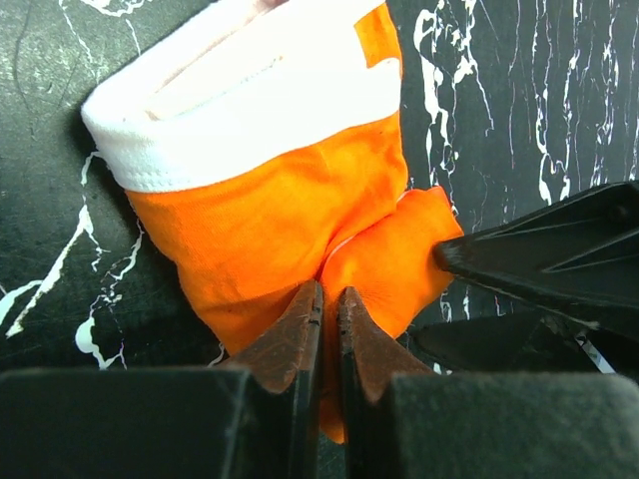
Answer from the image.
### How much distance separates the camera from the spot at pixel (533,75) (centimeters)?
In camera coordinates, the spot at pixel (533,75) has a depth of 28.5cm.

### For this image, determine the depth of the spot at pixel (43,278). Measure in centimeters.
The spot at pixel (43,278) lies at roughly 11.3cm from the camera.

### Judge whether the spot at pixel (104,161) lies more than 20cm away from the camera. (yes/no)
No.

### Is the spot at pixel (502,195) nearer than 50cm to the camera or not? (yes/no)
Yes.

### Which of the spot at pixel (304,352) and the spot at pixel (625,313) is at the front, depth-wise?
Of the spot at pixel (304,352) and the spot at pixel (625,313), the camera is closer to the spot at pixel (304,352).

